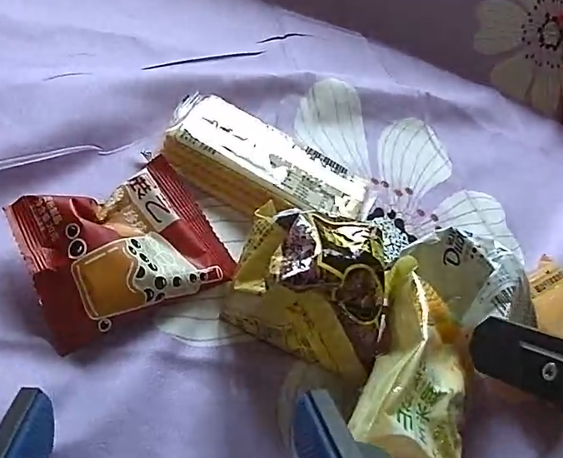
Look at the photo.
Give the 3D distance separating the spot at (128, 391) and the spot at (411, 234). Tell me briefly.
They're about 0.184 m apart.
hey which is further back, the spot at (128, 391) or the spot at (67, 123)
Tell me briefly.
The spot at (67, 123) is the more distant one.
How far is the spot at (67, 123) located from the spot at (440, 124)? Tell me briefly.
Somewhere around 0.285 m.
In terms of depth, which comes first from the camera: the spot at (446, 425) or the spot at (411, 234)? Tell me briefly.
Going with the spot at (446, 425).
